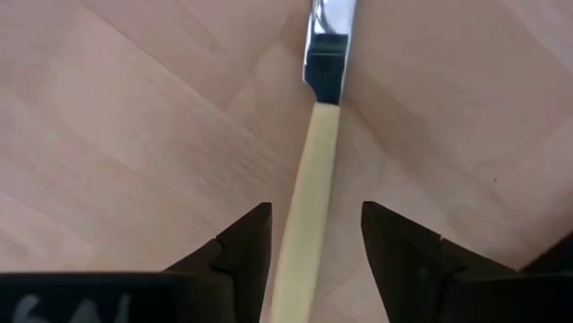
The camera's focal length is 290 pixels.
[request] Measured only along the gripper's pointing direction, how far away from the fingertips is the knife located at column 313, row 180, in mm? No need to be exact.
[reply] 15mm
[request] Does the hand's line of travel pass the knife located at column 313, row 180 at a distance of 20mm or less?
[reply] Yes
